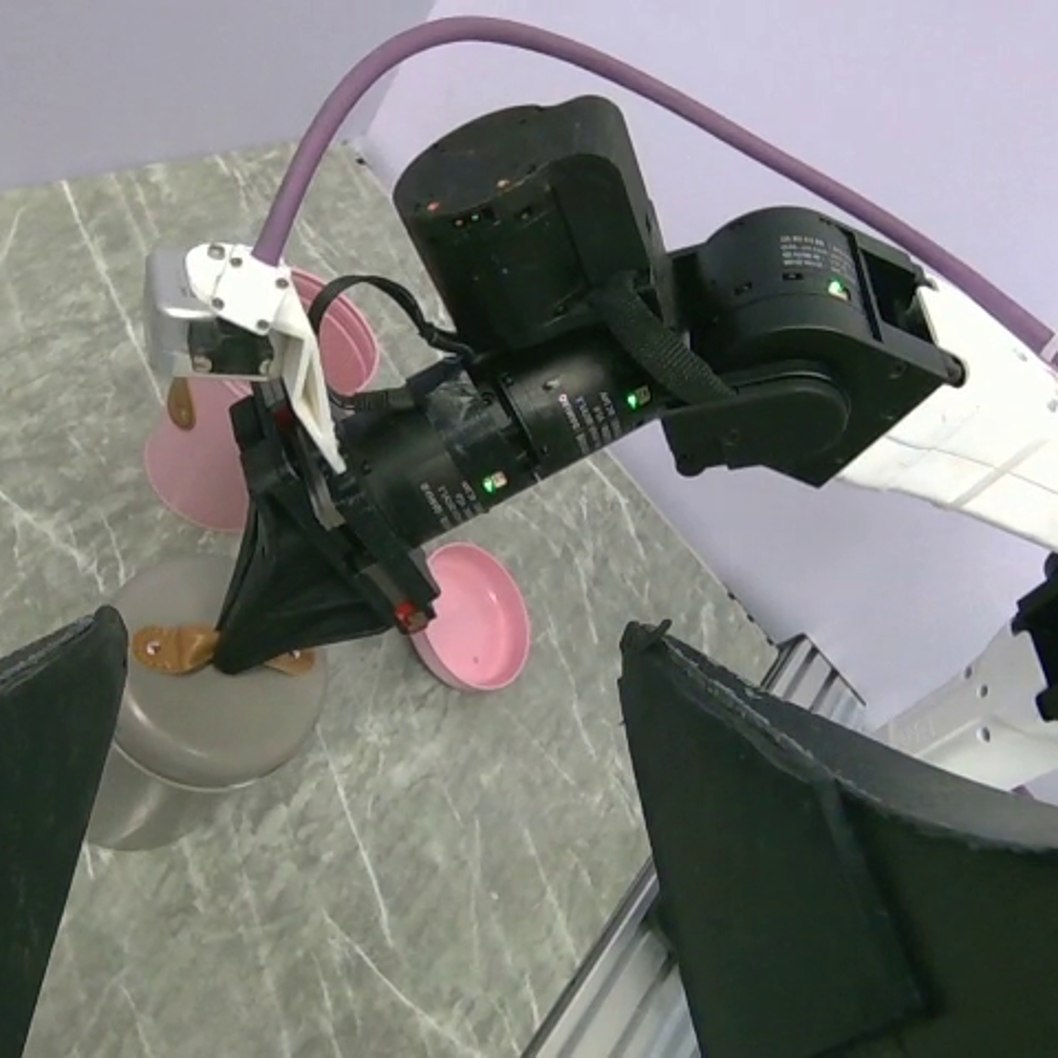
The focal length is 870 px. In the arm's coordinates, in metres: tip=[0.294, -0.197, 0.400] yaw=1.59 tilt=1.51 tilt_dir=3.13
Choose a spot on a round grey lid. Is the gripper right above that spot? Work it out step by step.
Round grey lid: pixel (203, 728)
Spot straight below the gripper: (38, 962)
Gap right in the picture: about 0.025 m
Gap up in the picture: about 0.070 m
Picture right, in the arm's axes = (cos(yaw), sin(yaw)) = (cos(1.59), sin(1.59)) = (-0.019, 1.000)
Picture up, in the arm's axes = (-sin(yaw), cos(yaw)) = (-1.000, -0.019)
Move = gap right * picture right + gap up * picture up = 0.025 * (-0.019, 1.000) + 0.070 * (-1.000, -0.019) = (-0.070, 0.024) m
Goal = tip + move = (0.294, -0.197) + (-0.070, 0.024) = (0.224, -0.173) m
Length of the move = sqrt((-0.070)^2 + 0.024^2) = 0.074 m
Lined up (within 0.02 m)? 0.074 >= 0.02, so no
